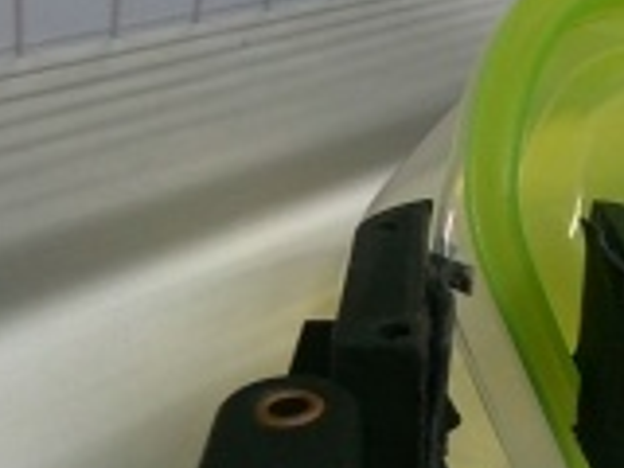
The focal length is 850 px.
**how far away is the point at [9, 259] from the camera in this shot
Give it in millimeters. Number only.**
178

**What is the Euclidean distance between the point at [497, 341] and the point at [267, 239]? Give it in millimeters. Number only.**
103

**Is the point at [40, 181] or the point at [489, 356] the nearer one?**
point at [489, 356]

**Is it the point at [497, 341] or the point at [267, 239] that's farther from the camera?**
point at [267, 239]

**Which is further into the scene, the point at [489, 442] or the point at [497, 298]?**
point at [489, 442]

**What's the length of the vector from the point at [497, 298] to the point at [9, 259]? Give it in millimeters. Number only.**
114

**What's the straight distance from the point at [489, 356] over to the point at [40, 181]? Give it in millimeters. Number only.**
127

